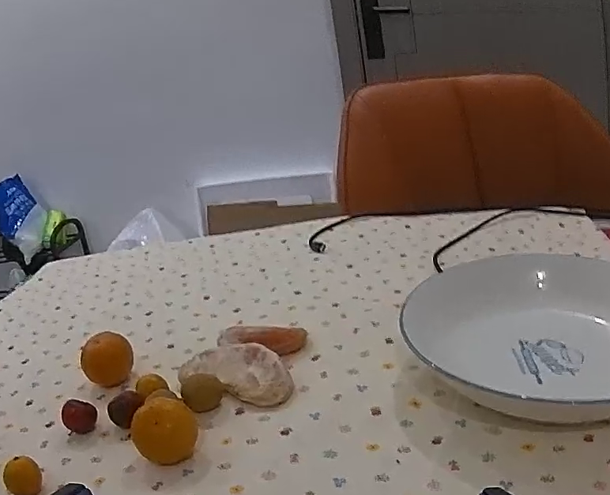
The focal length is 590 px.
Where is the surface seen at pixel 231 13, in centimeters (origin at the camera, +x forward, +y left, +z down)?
(179.1, 22.7, -76.0)

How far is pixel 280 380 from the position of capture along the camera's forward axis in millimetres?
374

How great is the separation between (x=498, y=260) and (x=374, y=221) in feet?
0.864

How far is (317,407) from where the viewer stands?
1.184 feet

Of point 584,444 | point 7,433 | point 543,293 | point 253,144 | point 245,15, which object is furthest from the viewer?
point 253,144

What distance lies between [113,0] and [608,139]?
5.315 ft

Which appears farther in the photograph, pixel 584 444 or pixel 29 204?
pixel 29 204

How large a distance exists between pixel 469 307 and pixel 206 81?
162.6 cm

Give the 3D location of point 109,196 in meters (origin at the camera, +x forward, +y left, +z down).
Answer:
(2.046, 0.696, -0.197)

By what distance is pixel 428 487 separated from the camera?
0.282 metres

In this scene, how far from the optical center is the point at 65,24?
1.851m

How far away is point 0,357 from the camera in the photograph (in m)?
0.501

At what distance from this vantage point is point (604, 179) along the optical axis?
0.816 metres

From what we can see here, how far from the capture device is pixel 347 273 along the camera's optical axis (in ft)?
1.852

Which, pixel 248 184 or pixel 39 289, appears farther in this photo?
pixel 248 184

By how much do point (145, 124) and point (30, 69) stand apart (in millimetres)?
505

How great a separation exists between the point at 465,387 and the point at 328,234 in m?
0.389

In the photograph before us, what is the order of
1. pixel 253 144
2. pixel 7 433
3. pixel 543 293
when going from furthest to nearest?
pixel 253 144 > pixel 543 293 > pixel 7 433

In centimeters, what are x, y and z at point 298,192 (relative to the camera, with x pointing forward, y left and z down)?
(193.0, 2.1, -18.2)

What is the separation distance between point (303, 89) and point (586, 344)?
1590mm

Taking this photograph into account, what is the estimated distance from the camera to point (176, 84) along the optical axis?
6.192ft

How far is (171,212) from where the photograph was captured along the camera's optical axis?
6.679 ft

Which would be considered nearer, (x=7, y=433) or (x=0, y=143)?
(x=7, y=433)
